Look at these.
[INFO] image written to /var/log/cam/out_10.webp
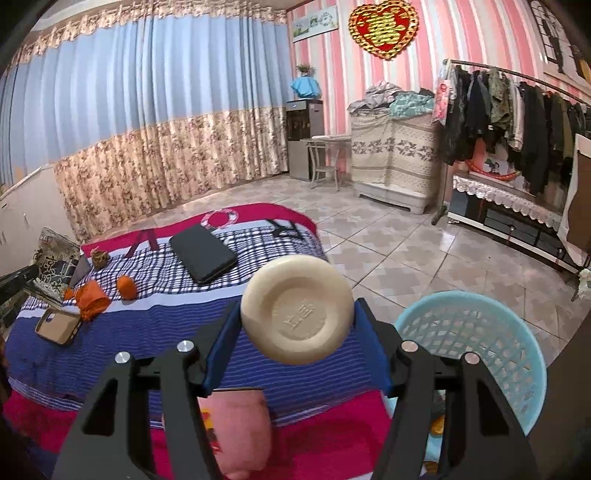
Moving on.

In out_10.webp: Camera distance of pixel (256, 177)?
2.82 m.
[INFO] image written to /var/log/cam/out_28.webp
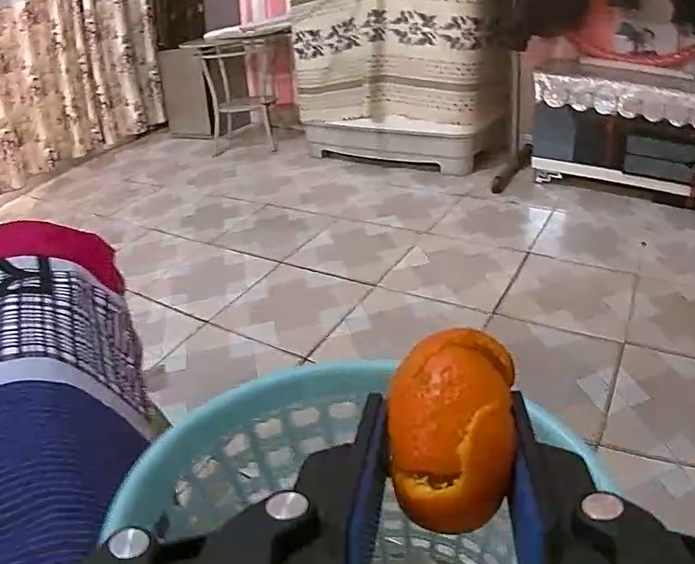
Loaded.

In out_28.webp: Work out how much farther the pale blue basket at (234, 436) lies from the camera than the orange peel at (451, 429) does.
0.21 m.
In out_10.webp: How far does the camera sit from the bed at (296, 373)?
0.20 m.
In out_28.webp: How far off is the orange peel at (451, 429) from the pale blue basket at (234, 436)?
0.24 m.
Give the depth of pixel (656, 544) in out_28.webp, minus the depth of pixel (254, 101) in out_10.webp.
-2.28 m.
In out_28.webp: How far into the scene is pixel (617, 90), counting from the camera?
1.46 m.
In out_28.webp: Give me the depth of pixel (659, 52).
1.59 m.
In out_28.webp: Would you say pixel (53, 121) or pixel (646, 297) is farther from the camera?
Pixel (53, 121).
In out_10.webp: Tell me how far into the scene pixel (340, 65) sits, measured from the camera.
2.02 m.
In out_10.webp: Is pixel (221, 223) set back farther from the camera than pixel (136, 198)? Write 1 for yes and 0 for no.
0
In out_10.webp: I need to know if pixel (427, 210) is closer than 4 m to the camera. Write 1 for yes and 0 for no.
1
